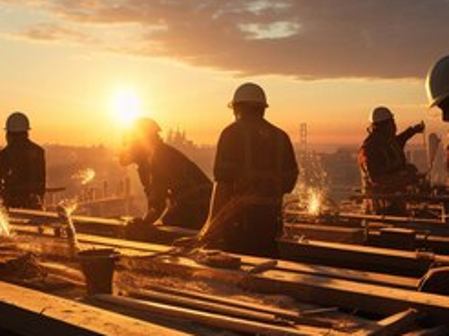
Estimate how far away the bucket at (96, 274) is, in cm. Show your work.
Opposite edges: (98, 248), (98, 295)
Physical span ≈ 25.3 cm
Span in the image = 295 - 248 = 47 px
Focal length ≈ 610 px
Distance from the camera = focal length · physical span / span in the image = 610 · 25.3 / 47 = 328.4 cm
